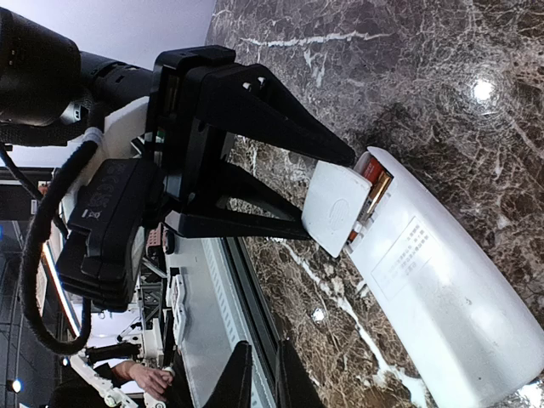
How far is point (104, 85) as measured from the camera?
0.14m

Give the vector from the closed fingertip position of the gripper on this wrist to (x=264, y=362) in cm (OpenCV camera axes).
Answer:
(0.1, 10.8, 17.3)

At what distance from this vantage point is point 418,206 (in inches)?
4.40

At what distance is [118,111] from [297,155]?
0.485 ft

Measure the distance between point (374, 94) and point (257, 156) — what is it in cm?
15.9

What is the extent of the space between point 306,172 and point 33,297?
19.0 centimetres

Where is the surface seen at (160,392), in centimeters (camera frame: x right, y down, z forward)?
(-32.3, 58.4, 74.0)

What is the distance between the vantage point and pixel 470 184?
0.338ft

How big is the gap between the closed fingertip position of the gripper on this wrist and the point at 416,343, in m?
0.07

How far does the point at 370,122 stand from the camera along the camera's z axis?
158 millimetres

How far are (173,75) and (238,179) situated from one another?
90 millimetres

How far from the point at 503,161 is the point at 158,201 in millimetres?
136

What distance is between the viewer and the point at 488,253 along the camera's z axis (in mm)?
94

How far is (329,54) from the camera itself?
0.626 ft

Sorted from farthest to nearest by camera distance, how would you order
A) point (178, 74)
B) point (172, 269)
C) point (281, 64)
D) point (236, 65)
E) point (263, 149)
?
point (172, 269) > point (263, 149) > point (281, 64) > point (236, 65) > point (178, 74)

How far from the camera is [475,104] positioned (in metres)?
0.10

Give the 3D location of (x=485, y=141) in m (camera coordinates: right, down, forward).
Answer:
(0.093, -0.026, 0.095)

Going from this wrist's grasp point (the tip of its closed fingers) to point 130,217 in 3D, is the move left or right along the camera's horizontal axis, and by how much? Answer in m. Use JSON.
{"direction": "left", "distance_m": 0.041}

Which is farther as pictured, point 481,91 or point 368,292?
point 368,292

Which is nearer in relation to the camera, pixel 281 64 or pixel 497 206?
pixel 497 206

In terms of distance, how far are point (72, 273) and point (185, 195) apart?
88 mm

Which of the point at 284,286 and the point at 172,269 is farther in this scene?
the point at 172,269

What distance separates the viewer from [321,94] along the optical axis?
20.1 centimetres

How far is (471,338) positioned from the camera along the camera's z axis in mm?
81

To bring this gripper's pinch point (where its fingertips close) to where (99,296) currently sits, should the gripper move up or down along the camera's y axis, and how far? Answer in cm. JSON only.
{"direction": "up", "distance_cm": 2.4}

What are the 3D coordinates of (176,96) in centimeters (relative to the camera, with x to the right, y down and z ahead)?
(-4.0, -4.9, 12.3)

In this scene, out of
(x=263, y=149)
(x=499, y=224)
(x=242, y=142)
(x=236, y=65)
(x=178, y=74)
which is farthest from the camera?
(x=242, y=142)
